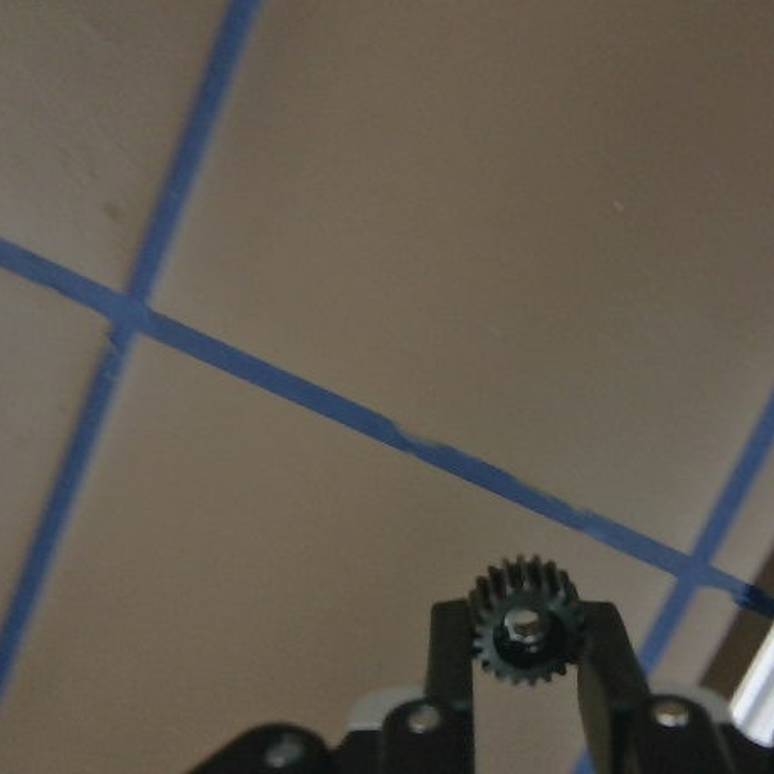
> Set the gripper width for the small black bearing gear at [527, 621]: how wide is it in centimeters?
2.1 cm
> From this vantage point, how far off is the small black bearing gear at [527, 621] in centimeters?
15.3 cm
